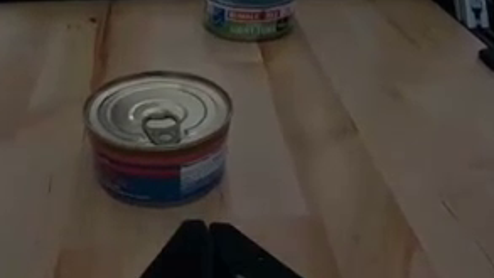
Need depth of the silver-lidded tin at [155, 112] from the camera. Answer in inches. Somewhere near 12.1 inches.
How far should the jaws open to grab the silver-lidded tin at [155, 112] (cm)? Something like 7.4 centimetres.
